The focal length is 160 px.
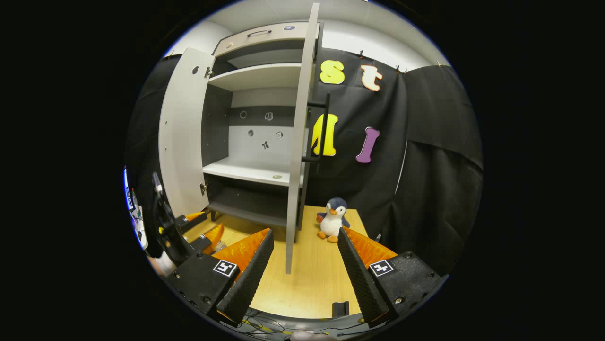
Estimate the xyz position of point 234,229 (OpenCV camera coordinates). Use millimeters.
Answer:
(-361, 336, 684)

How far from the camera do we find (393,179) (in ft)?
3.447

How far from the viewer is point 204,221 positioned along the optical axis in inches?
27.74

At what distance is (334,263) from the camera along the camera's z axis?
20.14 inches

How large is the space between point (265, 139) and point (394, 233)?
1.301m

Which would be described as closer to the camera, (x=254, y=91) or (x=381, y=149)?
(x=254, y=91)

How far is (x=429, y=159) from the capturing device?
0.771 m

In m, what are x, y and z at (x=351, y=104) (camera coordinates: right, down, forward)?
(0.328, -0.527, 0.865)

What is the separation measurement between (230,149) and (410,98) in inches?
54.84

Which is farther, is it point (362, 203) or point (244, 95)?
point (362, 203)

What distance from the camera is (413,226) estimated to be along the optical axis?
866 millimetres

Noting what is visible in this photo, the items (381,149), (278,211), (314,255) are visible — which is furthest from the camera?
(381,149)

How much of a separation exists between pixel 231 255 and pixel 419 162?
1217mm

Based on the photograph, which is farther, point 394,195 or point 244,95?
point 394,195

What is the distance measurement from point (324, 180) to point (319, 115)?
1.666ft

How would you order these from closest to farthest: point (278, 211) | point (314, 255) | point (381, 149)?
point (314, 255), point (278, 211), point (381, 149)

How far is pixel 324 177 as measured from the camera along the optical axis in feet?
3.443

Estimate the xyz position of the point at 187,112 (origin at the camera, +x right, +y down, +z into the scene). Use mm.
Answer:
(-476, -287, 426)

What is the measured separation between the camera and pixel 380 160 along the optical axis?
1006mm

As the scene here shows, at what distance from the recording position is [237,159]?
2.498 feet

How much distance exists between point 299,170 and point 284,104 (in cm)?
57.9

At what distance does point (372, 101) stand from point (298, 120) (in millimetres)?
964

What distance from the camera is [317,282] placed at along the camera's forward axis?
1.350 ft
